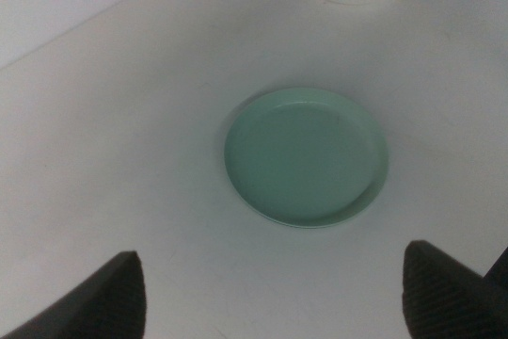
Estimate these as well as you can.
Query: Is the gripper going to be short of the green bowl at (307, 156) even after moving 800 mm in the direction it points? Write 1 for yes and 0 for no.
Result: 0
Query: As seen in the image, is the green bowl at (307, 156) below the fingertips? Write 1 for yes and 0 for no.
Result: 0
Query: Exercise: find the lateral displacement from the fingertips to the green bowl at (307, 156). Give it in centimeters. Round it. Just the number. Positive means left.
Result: -5
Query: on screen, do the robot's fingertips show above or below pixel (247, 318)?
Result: above
